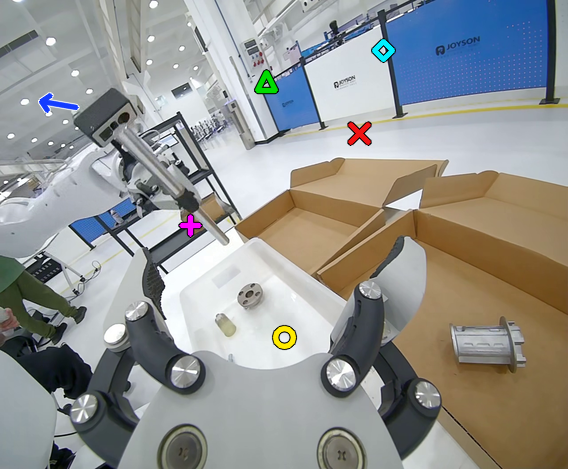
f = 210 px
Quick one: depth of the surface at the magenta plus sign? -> 1.40 meters or so.
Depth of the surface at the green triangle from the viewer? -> Close to 4.21 meters.
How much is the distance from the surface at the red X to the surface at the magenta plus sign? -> Around 2.66 meters.
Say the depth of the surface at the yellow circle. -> The surface at the yellow circle sits about 0.36 meters away.
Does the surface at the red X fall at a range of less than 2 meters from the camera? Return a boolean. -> False
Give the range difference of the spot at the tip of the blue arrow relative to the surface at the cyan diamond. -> Looks like 1.23 meters.
